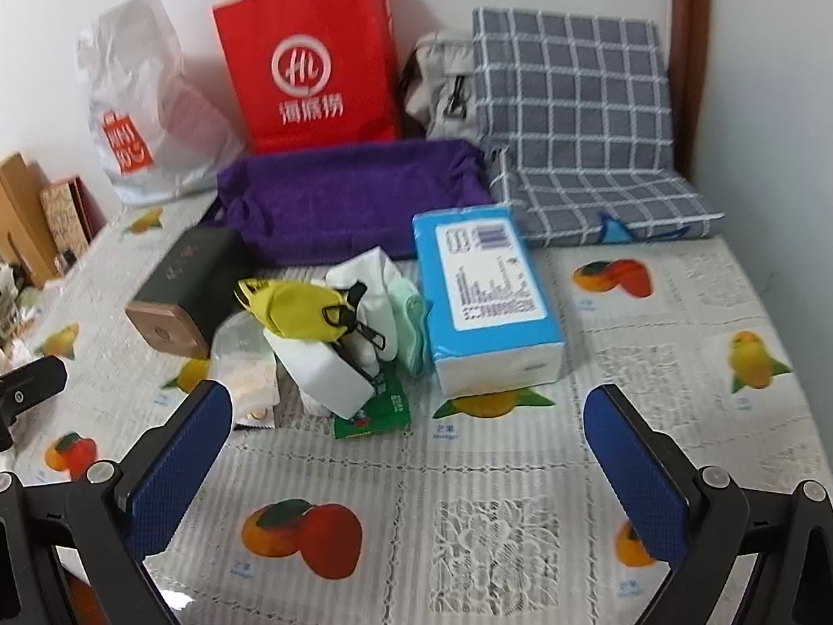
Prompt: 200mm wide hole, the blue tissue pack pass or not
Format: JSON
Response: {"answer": true}

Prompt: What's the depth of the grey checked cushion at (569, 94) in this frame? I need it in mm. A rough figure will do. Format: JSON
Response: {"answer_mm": 457}

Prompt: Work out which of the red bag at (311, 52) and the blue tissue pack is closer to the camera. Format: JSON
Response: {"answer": "blue tissue pack"}

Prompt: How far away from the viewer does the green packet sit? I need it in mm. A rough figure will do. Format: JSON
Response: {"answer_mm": 285}

